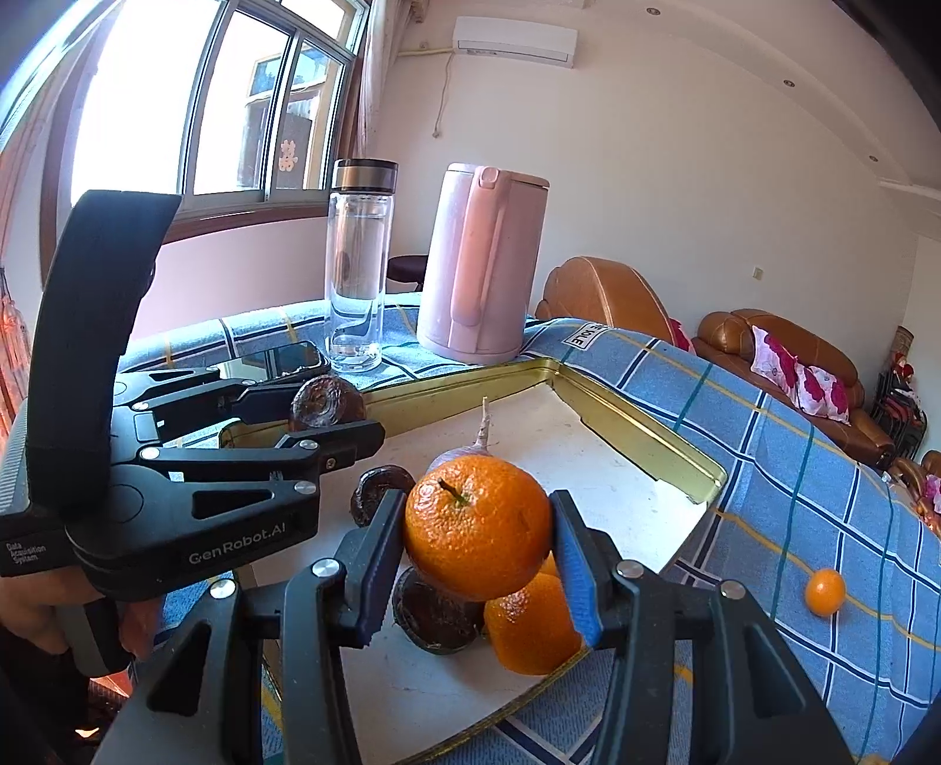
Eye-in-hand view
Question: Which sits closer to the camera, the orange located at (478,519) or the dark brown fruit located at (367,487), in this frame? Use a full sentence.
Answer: Looking at the orange located at (478,519) and the dark brown fruit located at (367,487), what sits nearer the lens is the orange.

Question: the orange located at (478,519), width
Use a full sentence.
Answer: To grasp the orange located at (478,519), the gripper must open about 1.7 in.

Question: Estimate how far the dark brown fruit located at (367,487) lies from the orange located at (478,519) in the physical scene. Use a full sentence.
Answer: The actual distance between the orange located at (478,519) and the dark brown fruit located at (367,487) is close to 4.2 in.

